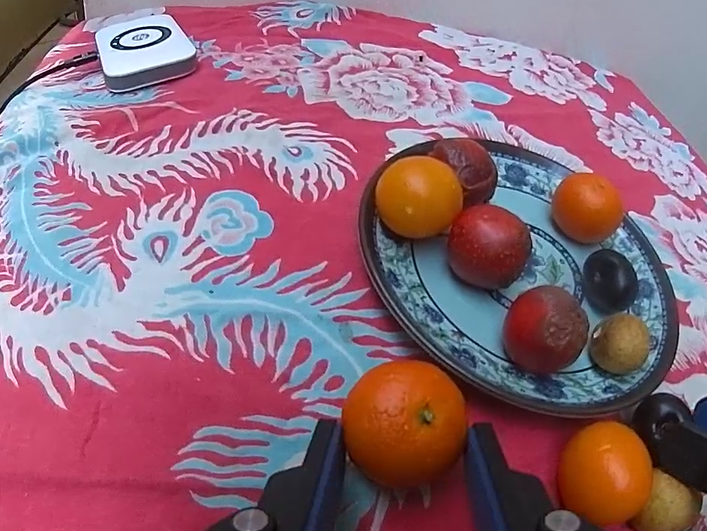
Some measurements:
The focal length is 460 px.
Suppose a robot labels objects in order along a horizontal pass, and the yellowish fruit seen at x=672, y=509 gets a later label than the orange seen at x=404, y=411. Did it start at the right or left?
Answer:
Left.
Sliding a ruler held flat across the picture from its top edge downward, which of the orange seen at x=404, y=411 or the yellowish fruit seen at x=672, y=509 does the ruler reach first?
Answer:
The orange.
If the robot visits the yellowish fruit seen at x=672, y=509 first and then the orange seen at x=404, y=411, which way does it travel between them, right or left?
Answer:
Left.
